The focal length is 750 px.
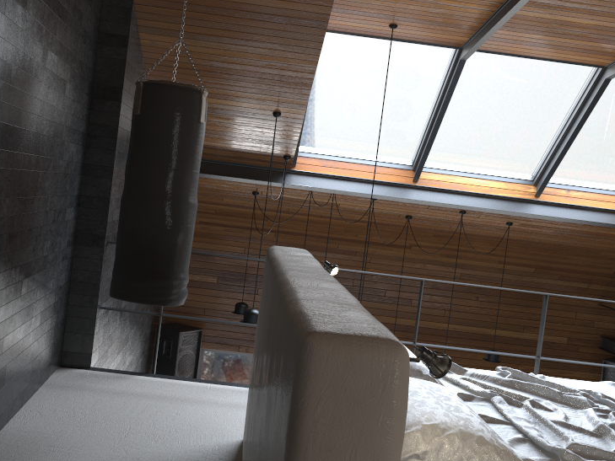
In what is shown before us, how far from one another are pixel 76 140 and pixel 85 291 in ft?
3.60

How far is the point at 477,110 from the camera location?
7.36m

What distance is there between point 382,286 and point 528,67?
160 inches

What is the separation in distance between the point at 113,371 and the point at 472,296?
6120 mm

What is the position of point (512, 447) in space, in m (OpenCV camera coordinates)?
(0.70, 0.74, 2.60)

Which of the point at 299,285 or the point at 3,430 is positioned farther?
the point at 3,430

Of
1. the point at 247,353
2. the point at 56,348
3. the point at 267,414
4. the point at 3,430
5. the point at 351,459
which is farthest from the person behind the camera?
the point at 247,353

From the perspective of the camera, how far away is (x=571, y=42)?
20.5ft

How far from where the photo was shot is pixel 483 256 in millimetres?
9873

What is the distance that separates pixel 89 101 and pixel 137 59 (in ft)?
2.21

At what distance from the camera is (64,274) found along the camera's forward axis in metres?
4.99

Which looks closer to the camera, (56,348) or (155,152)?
(155,152)

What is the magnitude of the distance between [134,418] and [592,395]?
2.47 meters

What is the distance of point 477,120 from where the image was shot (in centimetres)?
747

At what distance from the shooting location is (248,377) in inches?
415

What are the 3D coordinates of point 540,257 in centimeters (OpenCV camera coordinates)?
(298, 34, 977)

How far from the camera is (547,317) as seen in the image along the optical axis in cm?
1035

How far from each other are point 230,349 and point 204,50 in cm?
524

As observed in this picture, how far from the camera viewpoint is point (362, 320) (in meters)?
1.82

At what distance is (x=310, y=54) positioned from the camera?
566 cm

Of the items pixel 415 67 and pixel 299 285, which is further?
pixel 415 67

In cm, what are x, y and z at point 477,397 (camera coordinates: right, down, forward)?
(71, 70, 321)

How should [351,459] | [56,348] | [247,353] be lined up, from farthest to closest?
[247,353], [56,348], [351,459]
